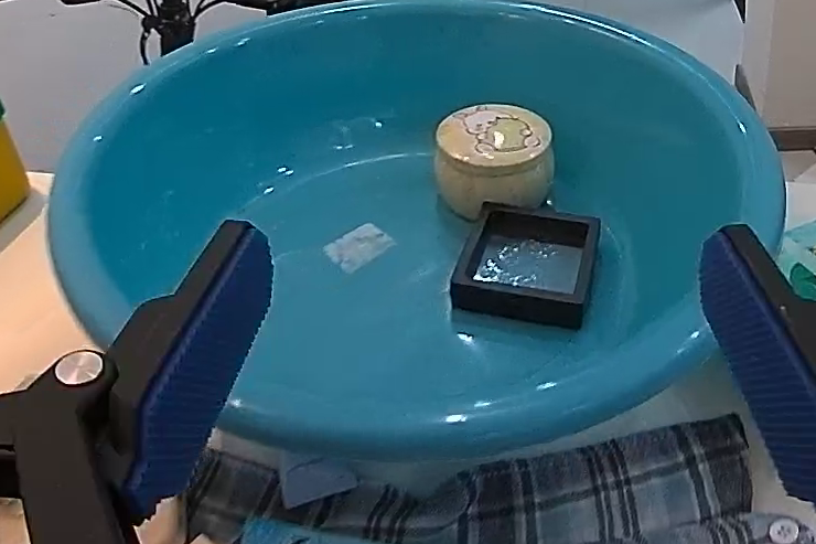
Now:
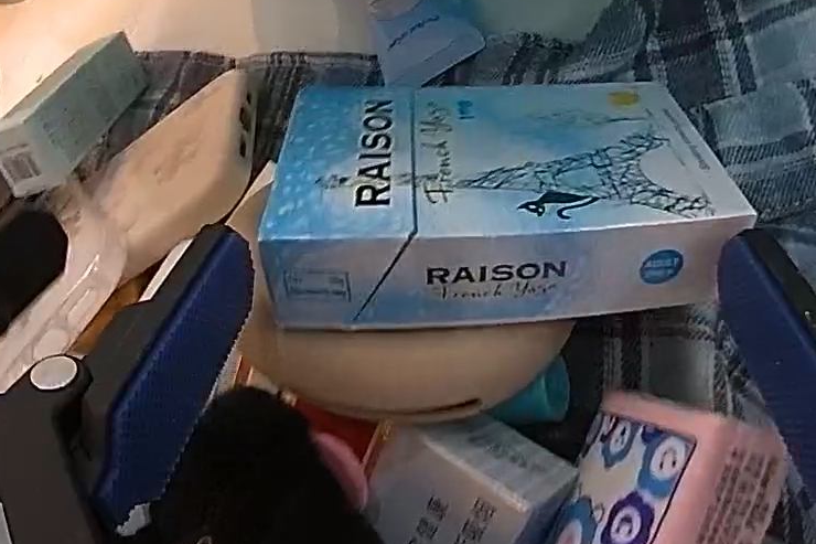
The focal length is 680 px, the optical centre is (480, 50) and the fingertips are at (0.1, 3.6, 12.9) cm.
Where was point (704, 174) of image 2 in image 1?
out of view
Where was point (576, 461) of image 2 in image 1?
out of view
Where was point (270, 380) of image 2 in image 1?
out of view
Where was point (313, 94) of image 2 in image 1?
[258, 522]
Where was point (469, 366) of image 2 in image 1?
out of view
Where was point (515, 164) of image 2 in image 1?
out of view
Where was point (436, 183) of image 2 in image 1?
out of view
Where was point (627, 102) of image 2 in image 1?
out of view
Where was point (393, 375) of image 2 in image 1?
out of view
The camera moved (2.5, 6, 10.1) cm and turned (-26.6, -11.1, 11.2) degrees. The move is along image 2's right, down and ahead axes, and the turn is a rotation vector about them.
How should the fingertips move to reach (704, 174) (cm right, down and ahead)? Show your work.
Match in image 1: out of view, so can't triangulate
Estimated depth: about 12.6 cm
Right of the camera: about 4.4 cm
Down from the camera: about 2.4 cm
From the fingertips = (right, down, depth) - fingertips = (4.4, 2.4, 12.6) - (0.1, 3.6, 12.9) = (4.3, -1.2, -0.3) cm
Between the fingers? maybe
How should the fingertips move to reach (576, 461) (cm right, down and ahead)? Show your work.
Match in image 1: out of view, so can't triangulate
Estimated depth: about 12.3 cm
Right of the camera: about 2.0 cm
Down from the camera: about 8.6 cm
From the fingertips = (right, down, depth) - fingertips = (2.0, 8.6, 12.3) - (0.1, 3.6, 12.9) = (1.9, 5.0, -0.6) cm
Between the fingers? no
